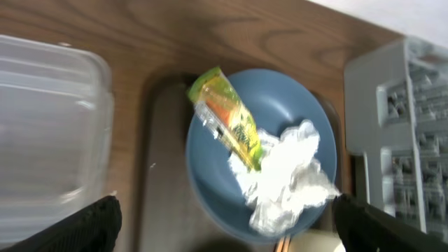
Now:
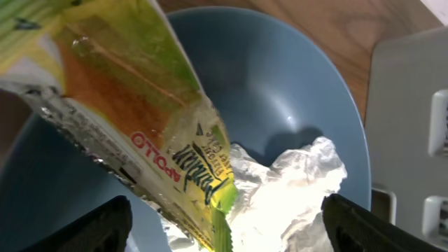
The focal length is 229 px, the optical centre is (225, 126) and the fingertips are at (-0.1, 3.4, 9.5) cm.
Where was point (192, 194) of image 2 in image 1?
[241, 146]
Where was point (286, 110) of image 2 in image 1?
[284, 110]
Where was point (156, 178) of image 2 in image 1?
[228, 135]
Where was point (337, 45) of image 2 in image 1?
[317, 70]
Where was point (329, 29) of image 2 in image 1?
[309, 62]
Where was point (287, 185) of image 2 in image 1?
[288, 145]
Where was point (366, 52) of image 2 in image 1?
[339, 71]
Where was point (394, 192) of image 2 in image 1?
[365, 150]
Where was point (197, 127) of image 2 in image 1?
[241, 116]
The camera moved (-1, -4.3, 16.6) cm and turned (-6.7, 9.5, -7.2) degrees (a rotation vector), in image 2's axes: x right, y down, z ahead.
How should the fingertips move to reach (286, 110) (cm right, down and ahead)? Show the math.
Same point in image 1: (284, 110)
Lens distortion: small
Corrected for the turn = (284, 110) rotated by (6.7, -9.5, 7.2) degrees = (249, 89)
Shift in x = 249 - 286 = -37 px
Pixels from centre = 249 - 225 = 24 px
Depth = (focal length · move right - pixels from centre · move ahead) / shift = (229 · (-1) - 24 · 16.6) / (-37) = (-229 - 398.4) / (-37) = -627.4 / (-37) = 17.0 cm
Right of the camera = (x - centre x) · depth / focal length = (286 - 225) · 17.0 / 229 = 4.5 cm
Down from the camera = (y - centre y) · depth / focal length = (110 - 126) · 17.0 / 229 = -1.2 cm
From the fingertips = (right, down, depth) - fingertips = (4.5, -1.2, 17.0) - (-0.1, 3.4, 9.5) = (4.6, -4.6, 7.5) cm
Is that point where the fingertips would close? no
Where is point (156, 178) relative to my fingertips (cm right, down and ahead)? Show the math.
Same point in image 1: (228, 135)
Lens distortion: small
Corrected for the turn = (228, 135) rotated by (6.7, -9.5, 7.2) degrees = (190, 106)
Shift in y = 106 - 178 = -72 px
Pixels from centre = 106 - 126 = -20 px
Depth = (focal length · move down - pixels from centre · move ahead) / shift = (229 · (-4.3) - (-20) · 16.6) / (-72) = (-984.7 - (-332)) / (-72) = -652.7 / (-72) = 9.1 cm
Right of the camera = (x - centre x) · depth / focal length = (156 - 225) · 9.1 / 229 = -2.7 cm
Down from the camera = (y - centre y) · depth / focal length = (178 - 126) · 9.1 / 229 = 2.1 cm
From the fingertips = (right, down, depth) - fingertips = (-2.7, 2.1, 9.1) - (-0.1, 3.4, 9.5) = (-2.6, -1.3, -0.4) cm
Is that point where the fingertips would close? maybe
